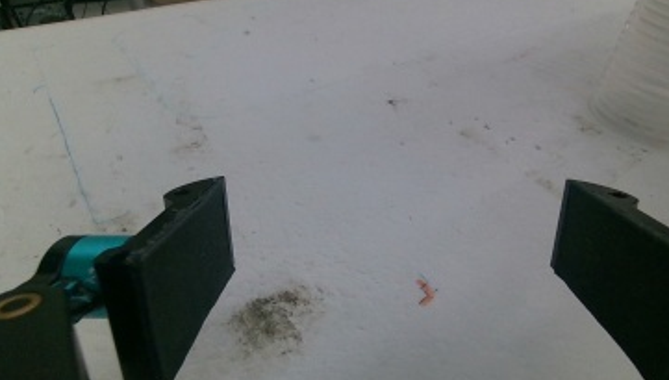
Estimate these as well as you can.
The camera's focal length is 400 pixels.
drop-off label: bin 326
Work out how far point 265,241 is from the small orange scrap at 423,293. -> 65 millimetres
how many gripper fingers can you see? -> Two.
Please compare the small orange scrap at 423,293 and point 605,178 and say which is nearer to the camera. -> the small orange scrap at 423,293
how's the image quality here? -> It's dim and a bit soft and grainy, but the main things are still visible.
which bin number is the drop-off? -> The drop-off is bin 326.
Report the depth value at point 501,30. -> 350 millimetres
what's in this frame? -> A wrist-camera view of two black gripper fingers open over a scuffed white surface, with a small orange-red mark between them and a ribbed, translucent whitish object at the upper right.
